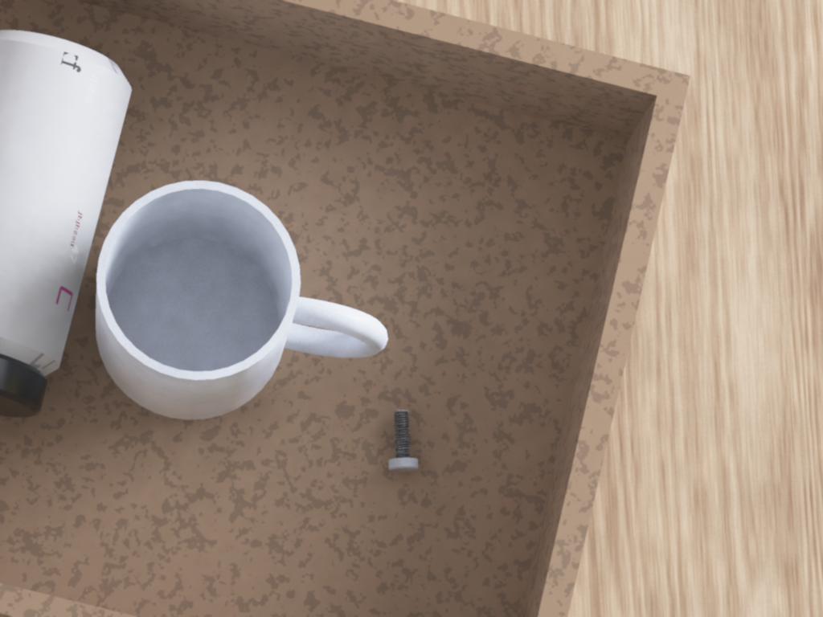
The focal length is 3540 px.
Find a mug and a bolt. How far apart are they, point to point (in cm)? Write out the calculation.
Mug: pixel (210, 302), depth ≈ 137.8 cm
Bolt: pixel (402, 444), depth ≈ 137.0 cm
Gap across the image ≈ 9.3 cm
Depth gap = 137.8 − 137.0 = 0.8 cm
Straight-line distance = √(gap across the image² + depth gap²) = √(9.3² + 0.8²) = 9.3 cm
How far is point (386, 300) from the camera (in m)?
1.389
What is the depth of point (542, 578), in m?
1.314
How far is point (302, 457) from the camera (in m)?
1.374
